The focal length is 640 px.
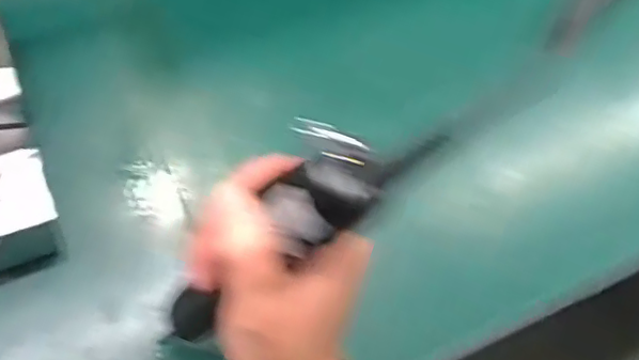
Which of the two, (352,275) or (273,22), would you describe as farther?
(273,22)

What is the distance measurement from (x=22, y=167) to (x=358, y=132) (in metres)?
0.597

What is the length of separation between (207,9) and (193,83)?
0.106 m

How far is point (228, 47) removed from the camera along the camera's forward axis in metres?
0.877

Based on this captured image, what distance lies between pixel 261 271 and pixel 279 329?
0.098ft

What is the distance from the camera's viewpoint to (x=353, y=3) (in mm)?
897

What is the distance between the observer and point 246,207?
11.39 inches

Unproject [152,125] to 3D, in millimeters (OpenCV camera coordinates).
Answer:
(-227, -73, 838)

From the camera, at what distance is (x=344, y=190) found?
0.262 m

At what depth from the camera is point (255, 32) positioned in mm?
884

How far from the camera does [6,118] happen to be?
0.358 metres

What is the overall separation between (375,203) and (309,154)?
0.378 feet

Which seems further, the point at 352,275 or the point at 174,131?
the point at 174,131

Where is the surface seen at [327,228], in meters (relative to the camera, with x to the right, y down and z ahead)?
(0.002, 0.019, 0.273)

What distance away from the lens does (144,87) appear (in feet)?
2.702

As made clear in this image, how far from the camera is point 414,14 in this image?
35.28 inches

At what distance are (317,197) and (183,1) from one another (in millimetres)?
651

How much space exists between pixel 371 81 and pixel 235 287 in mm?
660

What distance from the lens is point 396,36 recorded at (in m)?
0.907

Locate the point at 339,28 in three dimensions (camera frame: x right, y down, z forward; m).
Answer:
(0.025, -0.216, 0.903)
